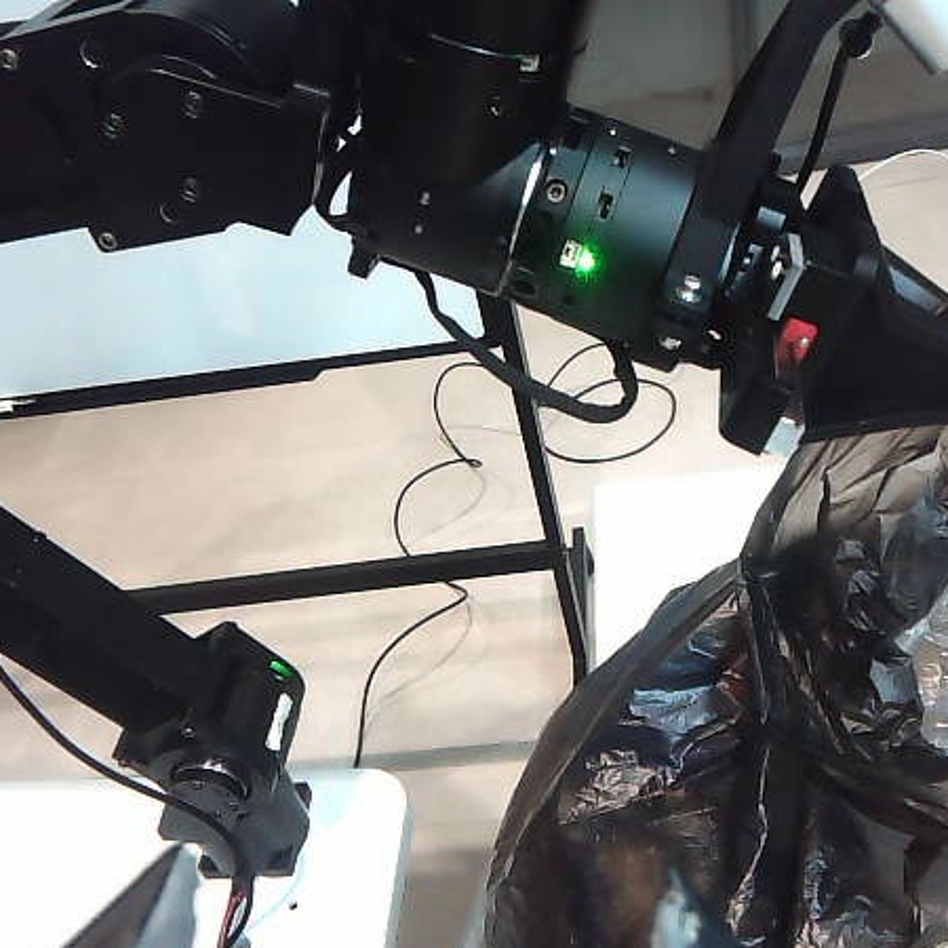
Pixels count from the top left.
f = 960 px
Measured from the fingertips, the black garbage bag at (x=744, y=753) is 26.5 centimeters away.
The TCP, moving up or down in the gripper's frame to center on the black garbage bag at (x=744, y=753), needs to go 17.1 centimeters down.
